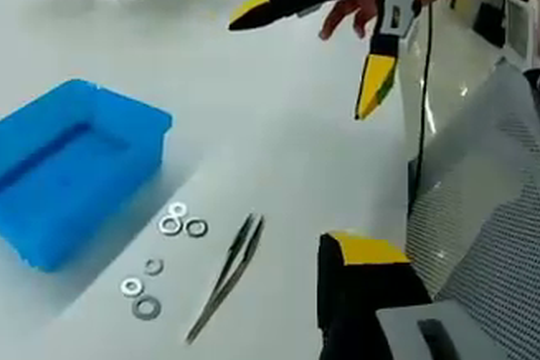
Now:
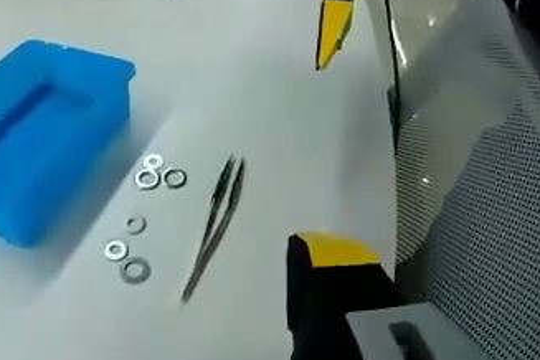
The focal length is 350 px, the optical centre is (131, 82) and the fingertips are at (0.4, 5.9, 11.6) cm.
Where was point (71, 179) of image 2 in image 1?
[99, 216]
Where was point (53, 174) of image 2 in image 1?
[84, 209]
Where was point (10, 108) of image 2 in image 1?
[48, 140]
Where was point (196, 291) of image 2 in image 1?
[203, 332]
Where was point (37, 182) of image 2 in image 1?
[69, 214]
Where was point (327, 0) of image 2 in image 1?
[372, 56]
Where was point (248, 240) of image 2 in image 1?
[259, 289]
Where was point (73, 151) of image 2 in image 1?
[105, 190]
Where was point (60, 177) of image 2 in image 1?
[89, 213]
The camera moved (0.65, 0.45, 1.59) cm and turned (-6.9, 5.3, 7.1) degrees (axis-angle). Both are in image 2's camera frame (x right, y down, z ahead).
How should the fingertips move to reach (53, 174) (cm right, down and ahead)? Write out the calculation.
In image 1: (84, 209)
Lens distortion: too large to triangulate
Depth ≈ 21.6 cm
Right of the camera ≈ -5.0 cm
Down from the camera ≈ 5.9 cm
Offset = (right, down, depth) - fingertips = (-5.0, 5.9, 21.6) - (0.4, 5.9, 11.6) = (-5.4, 0.0, 10.0) cm
Between the fingers? no
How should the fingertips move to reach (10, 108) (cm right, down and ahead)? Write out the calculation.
In image 1: (48, 140)
Lens distortion: too large to triangulate
Depth ≈ 31.8 cm
Right of the camera ≈ -11.5 cm
Down from the camera ≈ 2.4 cm
Offset = (right, down, depth) - fingertips = (-11.5, 2.4, 31.8) - (0.4, 5.9, 11.6) = (-11.9, -3.5, 20.2) cm
Between the fingers? no
